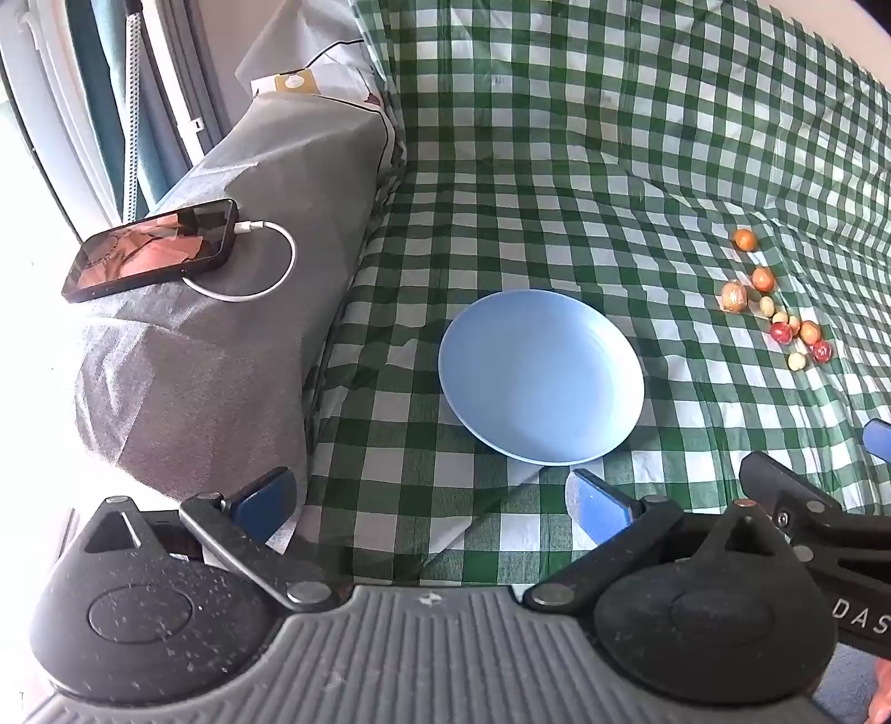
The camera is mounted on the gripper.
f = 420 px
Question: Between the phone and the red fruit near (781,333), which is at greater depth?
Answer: the red fruit

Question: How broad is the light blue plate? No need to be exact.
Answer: 8 inches

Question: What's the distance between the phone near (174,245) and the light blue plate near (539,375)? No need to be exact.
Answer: 13 inches

